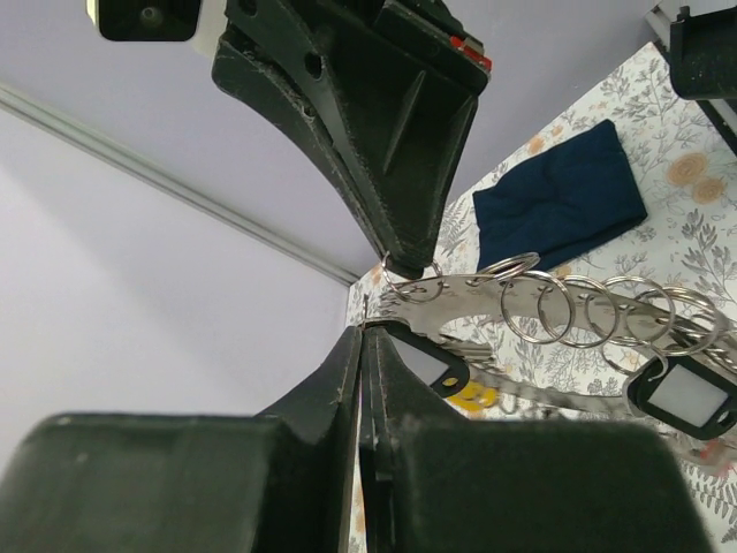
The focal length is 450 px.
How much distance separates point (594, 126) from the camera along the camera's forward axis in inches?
22.13

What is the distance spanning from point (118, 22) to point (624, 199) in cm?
49.1

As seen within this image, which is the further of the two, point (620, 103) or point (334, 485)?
point (620, 103)

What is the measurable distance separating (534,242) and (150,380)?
0.61 m

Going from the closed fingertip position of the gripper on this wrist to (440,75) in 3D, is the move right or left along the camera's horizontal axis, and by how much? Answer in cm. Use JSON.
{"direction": "right", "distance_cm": 3.0}

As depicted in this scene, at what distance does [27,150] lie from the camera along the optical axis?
0.76 meters

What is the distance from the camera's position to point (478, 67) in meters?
0.17

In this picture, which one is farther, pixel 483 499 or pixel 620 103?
pixel 620 103

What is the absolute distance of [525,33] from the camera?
645 millimetres

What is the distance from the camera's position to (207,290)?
0.84 meters

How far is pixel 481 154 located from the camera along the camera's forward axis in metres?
0.80

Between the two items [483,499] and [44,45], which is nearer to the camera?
[483,499]

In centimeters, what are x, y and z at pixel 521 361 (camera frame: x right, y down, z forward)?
(17.9, 9.4, 53.4)

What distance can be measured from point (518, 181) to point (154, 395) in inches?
24.88

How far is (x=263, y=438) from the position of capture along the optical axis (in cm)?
3.3

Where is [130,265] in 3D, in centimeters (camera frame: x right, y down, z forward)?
(-41.9, -2.9, 77.4)

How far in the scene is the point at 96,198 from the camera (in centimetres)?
79.4

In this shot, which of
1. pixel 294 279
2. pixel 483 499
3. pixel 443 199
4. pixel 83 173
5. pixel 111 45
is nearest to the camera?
pixel 483 499

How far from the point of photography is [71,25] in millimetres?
675

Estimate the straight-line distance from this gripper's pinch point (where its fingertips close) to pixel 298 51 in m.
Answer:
0.10

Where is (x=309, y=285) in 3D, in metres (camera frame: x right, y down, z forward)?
(-0.139, 0.006, 1.008)

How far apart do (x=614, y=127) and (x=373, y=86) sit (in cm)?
49.6

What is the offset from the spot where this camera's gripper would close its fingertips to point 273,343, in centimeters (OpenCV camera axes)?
(-18.7, 10.1, 72.6)

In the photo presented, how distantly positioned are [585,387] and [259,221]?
0.73 m

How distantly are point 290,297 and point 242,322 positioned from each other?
0.13 m

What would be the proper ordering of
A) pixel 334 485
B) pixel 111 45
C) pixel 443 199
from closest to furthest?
pixel 334 485 → pixel 443 199 → pixel 111 45

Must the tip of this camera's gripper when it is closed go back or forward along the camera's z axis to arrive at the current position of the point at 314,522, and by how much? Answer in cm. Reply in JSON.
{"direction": "back", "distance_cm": 9.5}
